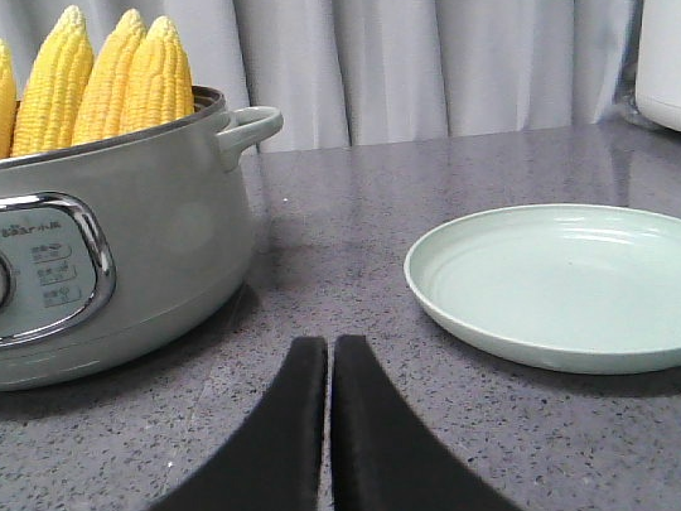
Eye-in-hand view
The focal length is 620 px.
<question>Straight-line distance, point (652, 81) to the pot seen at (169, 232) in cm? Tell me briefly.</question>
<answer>Estimated: 57.3 centimeters.</answer>
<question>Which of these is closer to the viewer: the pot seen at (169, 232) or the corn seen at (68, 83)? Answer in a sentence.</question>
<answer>The pot sits closer.</answer>
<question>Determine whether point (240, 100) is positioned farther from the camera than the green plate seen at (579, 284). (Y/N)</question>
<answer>Y.</answer>
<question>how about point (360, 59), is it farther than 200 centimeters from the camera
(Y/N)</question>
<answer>N.</answer>
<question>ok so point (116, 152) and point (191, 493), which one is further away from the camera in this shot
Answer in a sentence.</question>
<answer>I'd go with point (116, 152).</answer>
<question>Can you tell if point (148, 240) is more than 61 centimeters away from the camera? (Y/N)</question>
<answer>N.</answer>
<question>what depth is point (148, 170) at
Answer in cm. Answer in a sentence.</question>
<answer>Its depth is about 32.3 centimeters.</answer>
